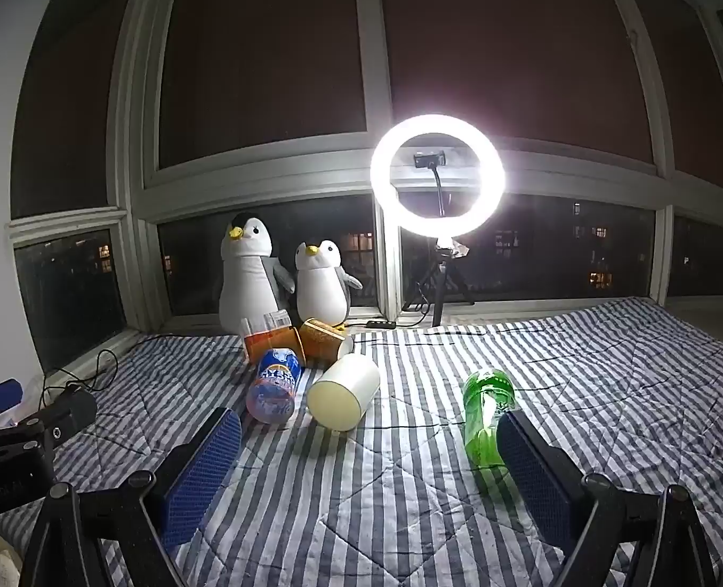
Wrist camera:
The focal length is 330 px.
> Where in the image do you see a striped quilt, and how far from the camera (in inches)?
column 366, row 524, 9.3 in
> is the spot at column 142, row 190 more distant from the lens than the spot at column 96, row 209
yes
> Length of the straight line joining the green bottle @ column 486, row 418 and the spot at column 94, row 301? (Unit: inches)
36.4 in
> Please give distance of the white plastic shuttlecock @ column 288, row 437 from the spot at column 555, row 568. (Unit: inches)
not in frame
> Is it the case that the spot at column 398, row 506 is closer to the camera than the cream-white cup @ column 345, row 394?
yes
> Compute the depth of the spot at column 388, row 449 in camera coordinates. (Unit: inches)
13.3 in
